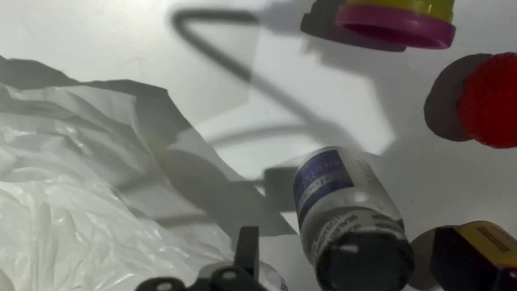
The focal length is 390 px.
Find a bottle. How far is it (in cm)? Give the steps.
Location: (345, 195)
Opposite edges: (302, 248), (395, 205)
Size in the image = √((395 − 302)² + (248 − 205)²) = 102 px
Actual size ≈ 4.5 cm
Depth = focal length × actual size / size in the image = 390 × 4.5 / 102 = 17.2 cm
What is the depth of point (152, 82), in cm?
20.1
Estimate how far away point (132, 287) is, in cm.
24.9
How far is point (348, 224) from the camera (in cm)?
15.3
